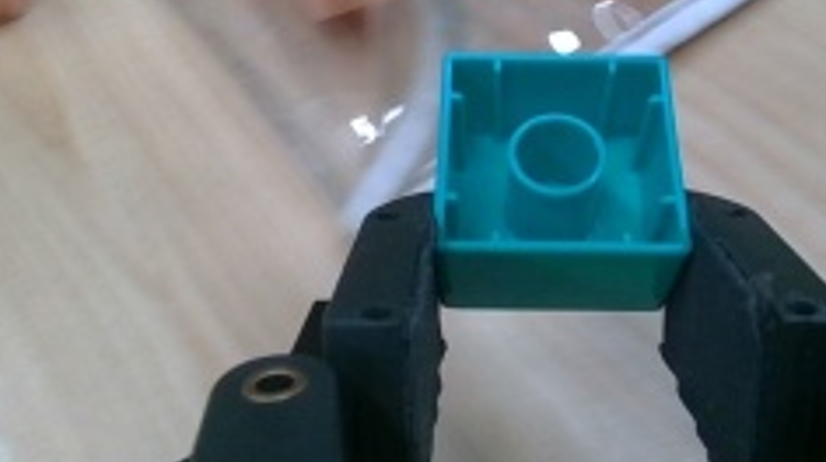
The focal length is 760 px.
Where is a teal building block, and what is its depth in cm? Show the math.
Location: (561, 208)
Opposite edges: (559, 305), (565, 57)
Size in pixels = sqrt((565 - 559)^2 + (305 - 57)^2) = 248 px
Actual size ≈ 3.0 cm
Depth = focal length * actual size / size in pixels = 760 * 3.0 / 248 = 9.2 cm
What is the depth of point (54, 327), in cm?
15.7
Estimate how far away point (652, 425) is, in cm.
14.8
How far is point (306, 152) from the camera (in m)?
0.185
